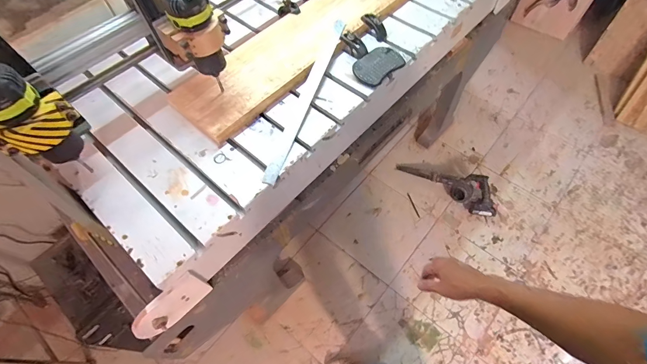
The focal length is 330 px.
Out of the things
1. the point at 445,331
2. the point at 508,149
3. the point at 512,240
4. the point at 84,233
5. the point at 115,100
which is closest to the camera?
the point at 84,233

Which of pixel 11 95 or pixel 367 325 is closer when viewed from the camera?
pixel 11 95

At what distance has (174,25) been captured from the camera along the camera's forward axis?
63.2 centimetres

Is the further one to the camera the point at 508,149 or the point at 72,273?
the point at 508,149

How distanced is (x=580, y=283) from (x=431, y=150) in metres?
0.852

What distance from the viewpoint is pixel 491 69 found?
1.811 meters

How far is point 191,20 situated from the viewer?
612mm

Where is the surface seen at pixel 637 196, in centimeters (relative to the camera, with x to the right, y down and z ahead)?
(145.7, 6.7, 145.0)

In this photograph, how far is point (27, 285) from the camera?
1.286 metres

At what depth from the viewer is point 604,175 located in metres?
1.512

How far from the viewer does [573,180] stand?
1.521 meters

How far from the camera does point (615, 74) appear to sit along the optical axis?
173.3 centimetres

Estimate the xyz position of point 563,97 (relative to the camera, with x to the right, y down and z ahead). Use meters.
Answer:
(1.304, -0.456, 1.722)

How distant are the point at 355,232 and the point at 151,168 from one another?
0.933m

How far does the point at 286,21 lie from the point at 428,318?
1.169 metres

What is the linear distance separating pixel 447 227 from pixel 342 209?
0.484 meters

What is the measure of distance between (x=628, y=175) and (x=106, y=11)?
2.209 meters

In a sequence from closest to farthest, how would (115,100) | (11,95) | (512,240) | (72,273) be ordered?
(11,95), (115,100), (72,273), (512,240)

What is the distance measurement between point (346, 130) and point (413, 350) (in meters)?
0.914

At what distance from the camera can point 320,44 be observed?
2.848ft

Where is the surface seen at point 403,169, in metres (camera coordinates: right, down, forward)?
(0.395, -0.060, 1.593)

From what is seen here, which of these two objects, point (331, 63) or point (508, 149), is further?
point (508, 149)

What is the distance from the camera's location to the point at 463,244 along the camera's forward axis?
1.409 metres
